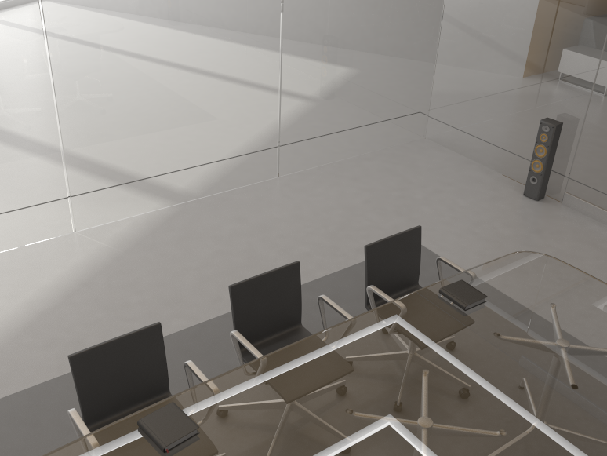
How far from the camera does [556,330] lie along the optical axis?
130 inches

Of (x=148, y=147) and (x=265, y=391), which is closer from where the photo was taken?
(x=265, y=391)

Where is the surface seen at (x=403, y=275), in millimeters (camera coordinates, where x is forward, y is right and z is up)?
(4004, 578, -277)

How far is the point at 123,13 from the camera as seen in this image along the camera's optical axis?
15.9 ft

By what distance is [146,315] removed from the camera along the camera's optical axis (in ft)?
14.6

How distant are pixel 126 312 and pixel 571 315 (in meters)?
2.68

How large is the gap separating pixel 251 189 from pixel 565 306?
323 cm

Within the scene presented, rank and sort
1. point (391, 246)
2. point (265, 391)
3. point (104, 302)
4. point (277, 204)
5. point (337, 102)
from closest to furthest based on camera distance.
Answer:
point (265, 391), point (391, 246), point (104, 302), point (277, 204), point (337, 102)

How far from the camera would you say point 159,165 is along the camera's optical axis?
5.51m

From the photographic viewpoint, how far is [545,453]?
2620 mm

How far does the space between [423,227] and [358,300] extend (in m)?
1.22

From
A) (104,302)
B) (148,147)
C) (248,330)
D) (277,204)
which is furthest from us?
(277,204)

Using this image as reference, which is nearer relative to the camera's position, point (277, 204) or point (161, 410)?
point (161, 410)

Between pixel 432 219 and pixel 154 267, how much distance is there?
2.30 metres

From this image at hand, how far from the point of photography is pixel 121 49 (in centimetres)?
493

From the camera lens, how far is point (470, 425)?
273 cm

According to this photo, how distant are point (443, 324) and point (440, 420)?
0.64 m

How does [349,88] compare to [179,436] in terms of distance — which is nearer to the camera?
[179,436]

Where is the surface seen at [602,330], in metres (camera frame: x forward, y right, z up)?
(3.32, 1.44, -0.49)

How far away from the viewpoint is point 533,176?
6.06 m

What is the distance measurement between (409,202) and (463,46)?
5.54 feet

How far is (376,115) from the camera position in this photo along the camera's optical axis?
22.1 ft

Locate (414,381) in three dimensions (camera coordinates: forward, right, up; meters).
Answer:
(2.94, 0.47, -0.65)
